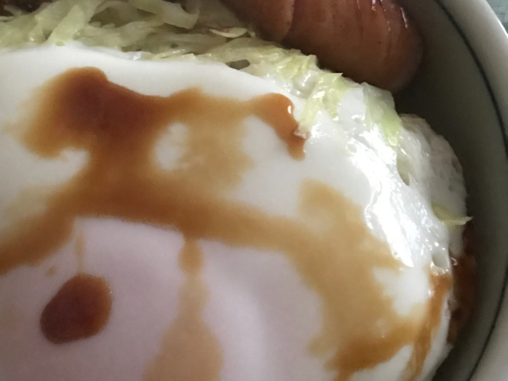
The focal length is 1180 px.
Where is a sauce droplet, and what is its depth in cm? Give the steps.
Location: (77, 310)
Endpoints: (46, 338), (106, 282)
Apparent span = sqrt((106 - 46)^2 + (338 - 282)^2) = 82 px
Physical span ≈ 1.4 cm
Depth = focal length * physical span / apparent span = 1180 * 1.4 / 82 = 20.1 cm
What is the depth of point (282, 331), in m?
0.196
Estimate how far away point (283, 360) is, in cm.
19.6
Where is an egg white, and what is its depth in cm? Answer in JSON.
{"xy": [140, 266], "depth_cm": 19.6}
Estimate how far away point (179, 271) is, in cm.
19.6
